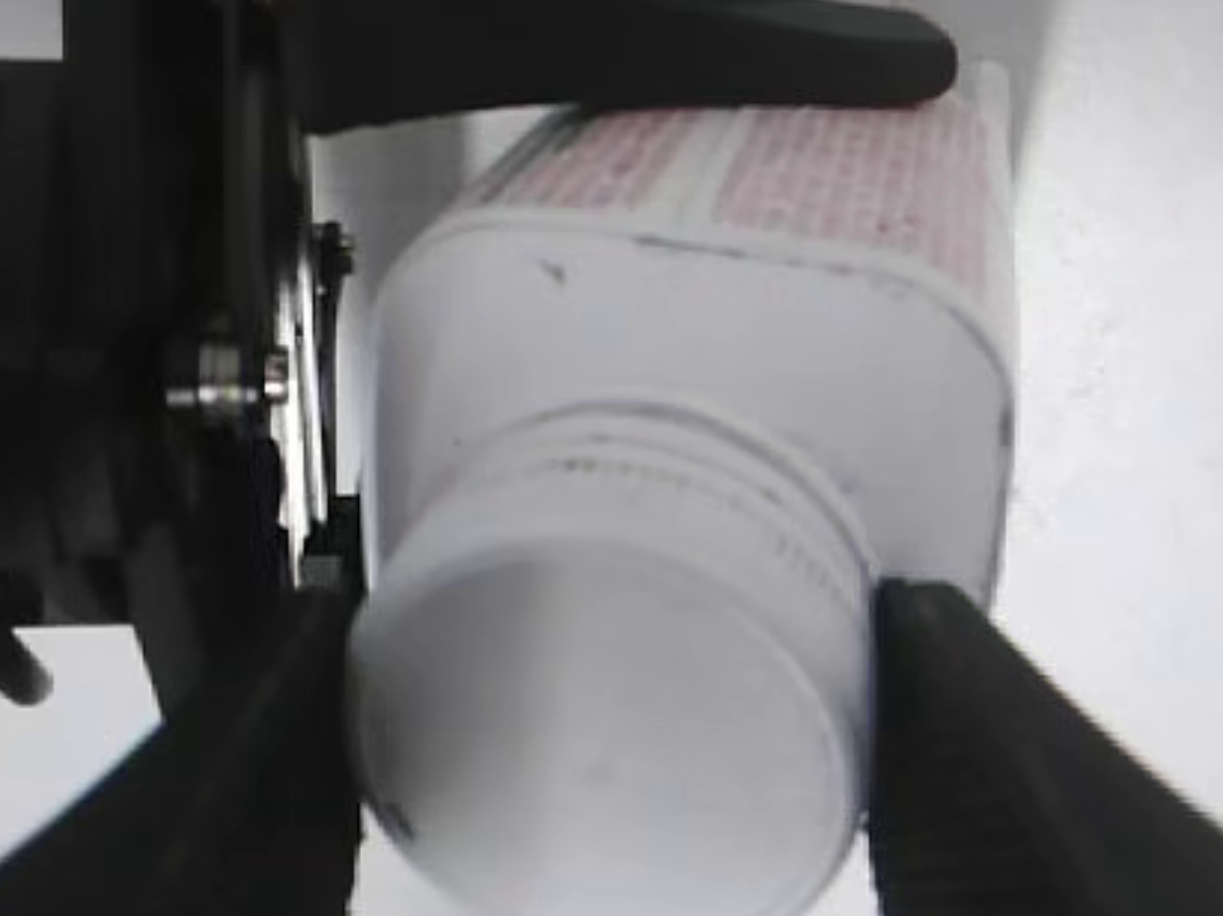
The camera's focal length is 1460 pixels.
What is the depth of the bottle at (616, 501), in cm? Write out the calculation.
Real size: about 5.3 cm
Opposite edges: (363, 484), (1001, 528)
Size in the image = sqrt((1001 - 363)^2 + (528 - 484)^2) = 640 px
Distance from the camera = focal length * real size / size in the image = 1460 * 5.3 / 640 = 12.1 cm
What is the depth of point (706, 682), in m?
0.097
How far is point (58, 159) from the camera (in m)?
0.133
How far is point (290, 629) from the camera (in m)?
0.108
